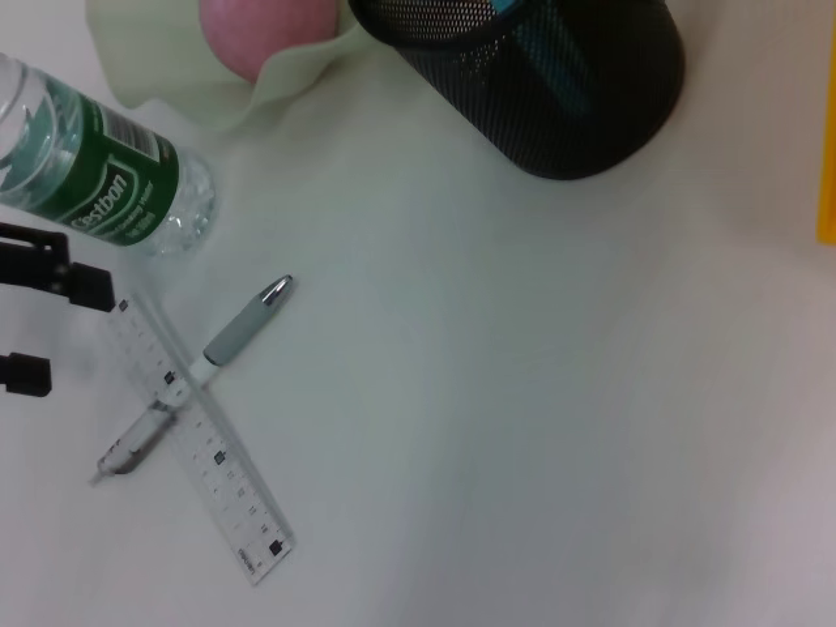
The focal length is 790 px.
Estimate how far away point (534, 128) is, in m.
0.272
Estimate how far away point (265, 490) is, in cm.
34.6
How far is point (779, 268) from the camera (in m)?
0.260
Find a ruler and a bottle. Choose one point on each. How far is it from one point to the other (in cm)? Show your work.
Ruler: pixel (216, 463), depth ≈ 36.4 cm
Bottle: pixel (82, 169), depth ≈ 34.2 cm
Offset across the image ≈ 14.0 cm
Depth offset = 36.4 - 34.2 = 2.2 cm
Distance = √(offset across the image² + depth offset²) = √(14.0² + 2.2²) = 14.2 cm
